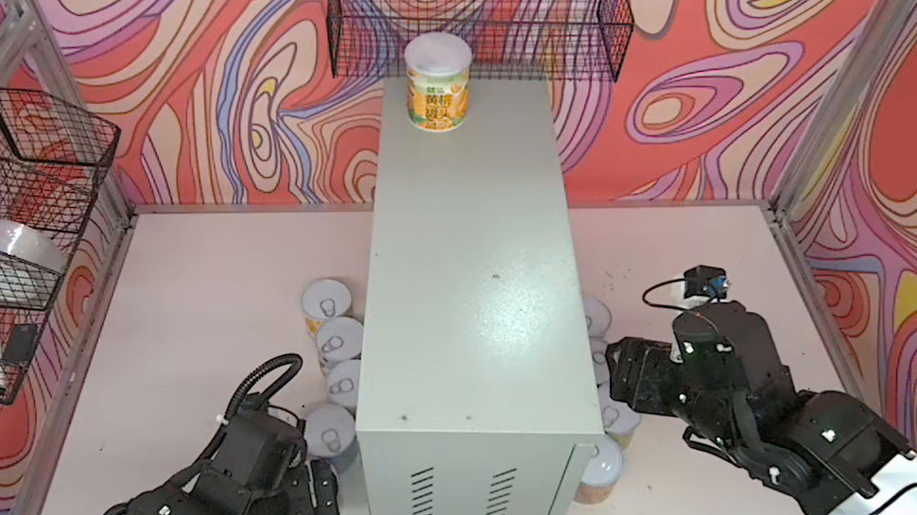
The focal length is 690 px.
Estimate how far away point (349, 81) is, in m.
1.09
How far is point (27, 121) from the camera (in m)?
0.97
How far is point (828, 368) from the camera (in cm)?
104.0
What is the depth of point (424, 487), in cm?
67.6
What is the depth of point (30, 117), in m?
0.96
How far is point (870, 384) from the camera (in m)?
1.06
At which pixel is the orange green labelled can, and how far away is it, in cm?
(597, 486), 85.2 cm
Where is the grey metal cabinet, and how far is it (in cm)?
(478, 414), 58.8 cm
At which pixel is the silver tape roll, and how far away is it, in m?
(8, 260), 0.715 m
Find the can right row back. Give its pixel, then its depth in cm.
(598, 319), 101.4 cm
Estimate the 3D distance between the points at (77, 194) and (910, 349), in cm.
110.8
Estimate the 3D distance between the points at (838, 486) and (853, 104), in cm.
84.1
